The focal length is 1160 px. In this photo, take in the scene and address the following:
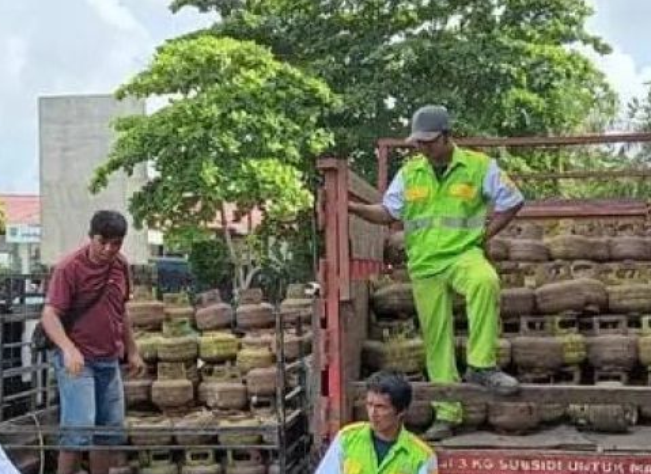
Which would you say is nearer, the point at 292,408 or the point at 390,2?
the point at 292,408

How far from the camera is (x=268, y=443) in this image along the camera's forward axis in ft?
18.2

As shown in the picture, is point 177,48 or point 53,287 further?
point 177,48

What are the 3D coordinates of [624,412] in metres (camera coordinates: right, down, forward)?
(1.35, 0.79, 5.22)

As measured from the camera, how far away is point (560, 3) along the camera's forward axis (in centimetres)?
1813

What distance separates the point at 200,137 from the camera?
16976 millimetres

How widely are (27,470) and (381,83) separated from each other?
13.0 metres

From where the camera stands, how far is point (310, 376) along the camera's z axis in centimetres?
591

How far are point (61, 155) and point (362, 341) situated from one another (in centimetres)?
3049

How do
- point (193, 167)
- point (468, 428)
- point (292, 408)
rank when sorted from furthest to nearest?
point (193, 167) > point (292, 408) > point (468, 428)

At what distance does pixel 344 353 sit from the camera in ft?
16.5

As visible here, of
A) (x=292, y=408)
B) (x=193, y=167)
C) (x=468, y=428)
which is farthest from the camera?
(x=193, y=167)

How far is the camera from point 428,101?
17.9 m

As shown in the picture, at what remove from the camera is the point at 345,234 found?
5064 millimetres

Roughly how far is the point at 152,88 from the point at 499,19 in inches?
219

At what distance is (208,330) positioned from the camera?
21.5 ft

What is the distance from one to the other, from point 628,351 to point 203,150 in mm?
12182

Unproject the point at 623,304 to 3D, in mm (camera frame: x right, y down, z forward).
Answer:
(1535, 350, 5960)

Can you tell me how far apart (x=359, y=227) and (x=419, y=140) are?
1.98 ft

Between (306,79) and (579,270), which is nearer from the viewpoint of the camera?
(579,270)

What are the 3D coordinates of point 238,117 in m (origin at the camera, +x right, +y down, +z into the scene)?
(-1.25, -1.72, 16.76)

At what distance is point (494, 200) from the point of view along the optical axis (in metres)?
5.37

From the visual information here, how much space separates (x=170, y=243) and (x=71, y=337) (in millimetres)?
14285
